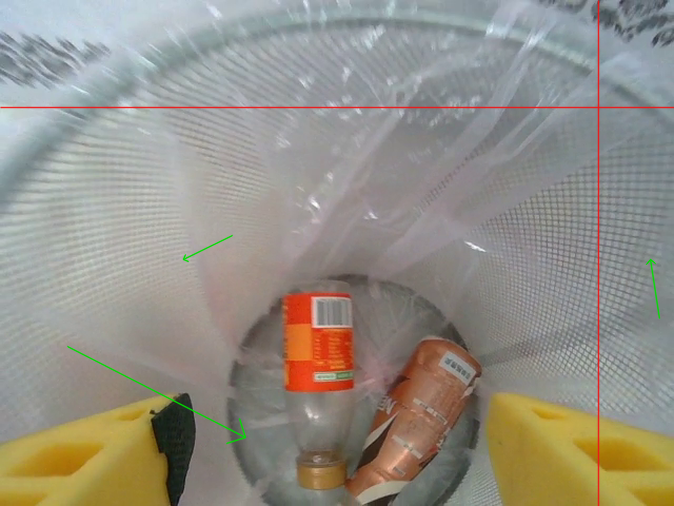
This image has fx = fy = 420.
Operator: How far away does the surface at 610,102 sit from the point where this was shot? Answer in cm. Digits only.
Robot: 14.0
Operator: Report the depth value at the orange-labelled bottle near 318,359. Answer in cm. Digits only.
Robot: 31.5
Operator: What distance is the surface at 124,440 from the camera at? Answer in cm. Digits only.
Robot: 6.9
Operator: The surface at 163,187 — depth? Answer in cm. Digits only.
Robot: 16.9
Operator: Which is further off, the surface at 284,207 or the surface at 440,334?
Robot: surface at 440,334
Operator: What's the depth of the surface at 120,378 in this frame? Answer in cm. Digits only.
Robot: 18.9
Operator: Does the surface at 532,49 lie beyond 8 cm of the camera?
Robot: Yes.
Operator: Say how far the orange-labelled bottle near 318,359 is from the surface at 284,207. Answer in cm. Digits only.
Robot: 14.1
